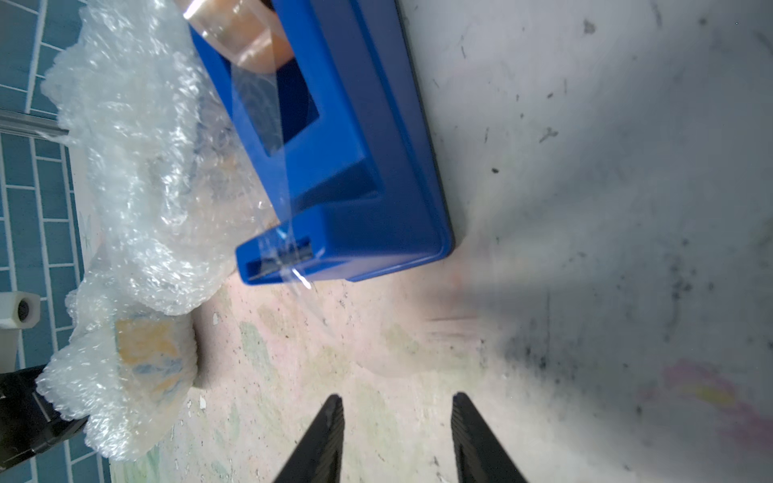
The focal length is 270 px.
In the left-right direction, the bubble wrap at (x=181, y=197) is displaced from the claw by 10.1 centimetres left.
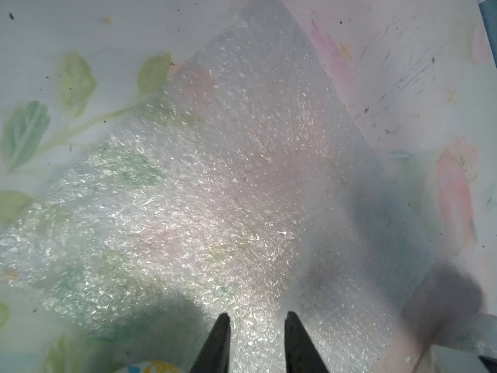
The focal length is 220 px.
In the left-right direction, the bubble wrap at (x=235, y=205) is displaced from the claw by 2.2 centimetres left.
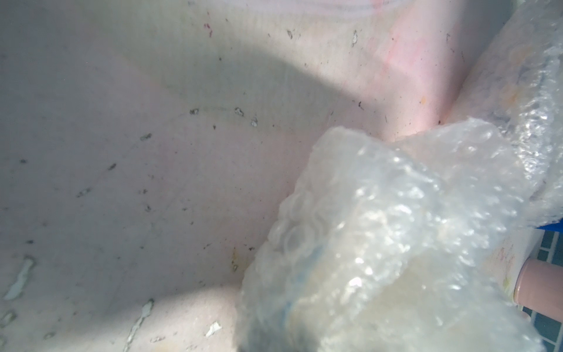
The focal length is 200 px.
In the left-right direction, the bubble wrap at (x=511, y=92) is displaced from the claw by 16.8 centimetres right.
